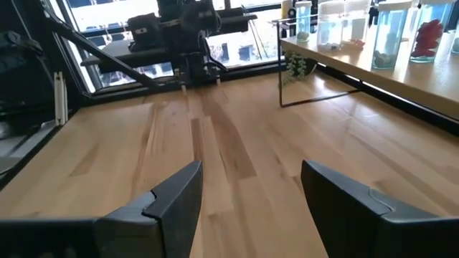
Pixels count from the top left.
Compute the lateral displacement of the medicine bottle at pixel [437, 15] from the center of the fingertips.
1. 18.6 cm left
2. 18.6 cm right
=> 2
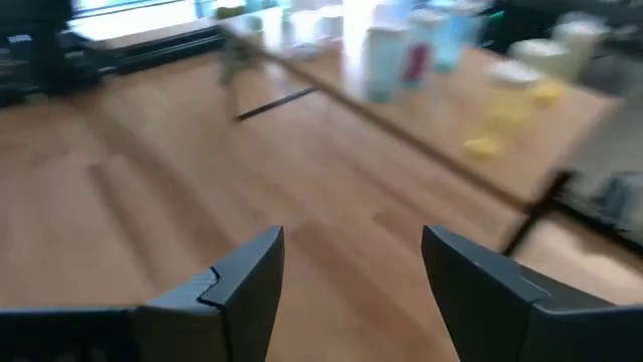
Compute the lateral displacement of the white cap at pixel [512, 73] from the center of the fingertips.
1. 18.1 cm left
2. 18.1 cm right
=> 2
